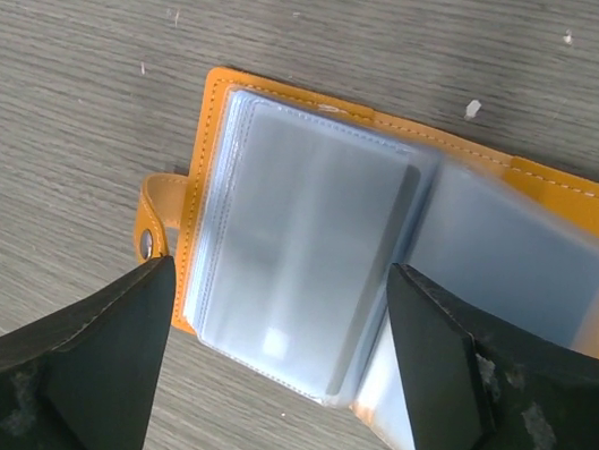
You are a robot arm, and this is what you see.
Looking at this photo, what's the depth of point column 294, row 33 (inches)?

Estimated at 6.1in.

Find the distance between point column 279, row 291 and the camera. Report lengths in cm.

Depth: 16.7cm.

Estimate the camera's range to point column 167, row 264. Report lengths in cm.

Depth: 14.3cm.

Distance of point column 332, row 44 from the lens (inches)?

Point column 332, row 44 sits about 6.0in away.

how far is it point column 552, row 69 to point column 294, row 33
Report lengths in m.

About 0.076m, straight-line.

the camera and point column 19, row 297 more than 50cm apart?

No

